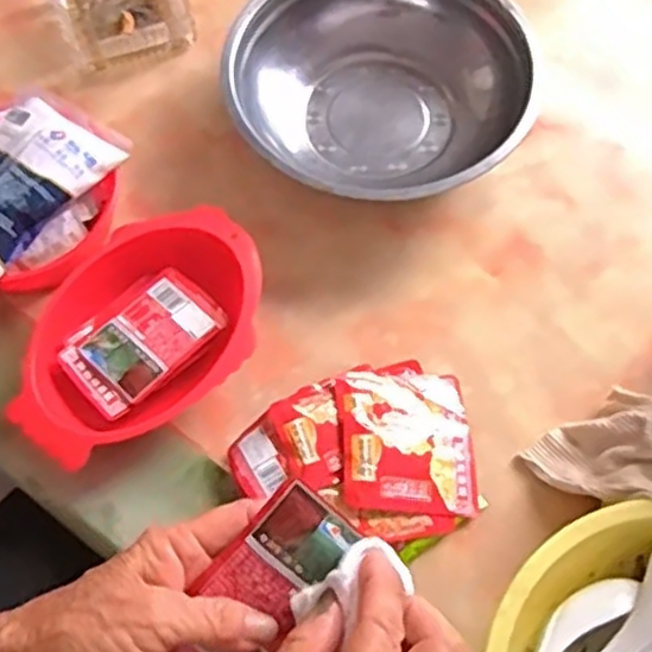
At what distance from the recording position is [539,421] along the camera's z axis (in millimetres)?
619

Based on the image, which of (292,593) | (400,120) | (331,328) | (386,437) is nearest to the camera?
(292,593)

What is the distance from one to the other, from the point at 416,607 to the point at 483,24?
505 mm

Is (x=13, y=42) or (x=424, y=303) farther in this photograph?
(x=13, y=42)

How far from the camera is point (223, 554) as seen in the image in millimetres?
367

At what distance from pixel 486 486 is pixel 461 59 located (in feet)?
1.182

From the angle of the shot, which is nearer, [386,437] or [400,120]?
[386,437]

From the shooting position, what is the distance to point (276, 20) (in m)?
0.735

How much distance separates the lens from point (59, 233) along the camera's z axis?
2.160 ft

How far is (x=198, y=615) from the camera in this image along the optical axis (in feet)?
1.131

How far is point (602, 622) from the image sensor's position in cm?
50.4

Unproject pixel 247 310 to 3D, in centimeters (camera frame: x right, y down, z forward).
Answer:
(-5.8, -1.2, 61.1)

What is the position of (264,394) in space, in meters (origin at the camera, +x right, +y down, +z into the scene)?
(-0.047, 0.052, 0.629)

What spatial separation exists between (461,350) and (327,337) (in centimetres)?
10.6

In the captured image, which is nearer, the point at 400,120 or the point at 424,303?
the point at 424,303

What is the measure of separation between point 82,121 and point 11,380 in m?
0.222

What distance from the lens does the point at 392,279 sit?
2.221ft

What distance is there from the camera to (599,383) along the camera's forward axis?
0.633m

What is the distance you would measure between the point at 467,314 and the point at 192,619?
38.5cm

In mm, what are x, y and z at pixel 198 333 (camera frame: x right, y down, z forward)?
(-97, 5, 630)

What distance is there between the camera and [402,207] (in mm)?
703

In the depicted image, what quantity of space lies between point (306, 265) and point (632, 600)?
1.130 feet

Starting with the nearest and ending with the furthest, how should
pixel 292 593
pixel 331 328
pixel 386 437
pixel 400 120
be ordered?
pixel 292 593, pixel 386 437, pixel 331 328, pixel 400 120
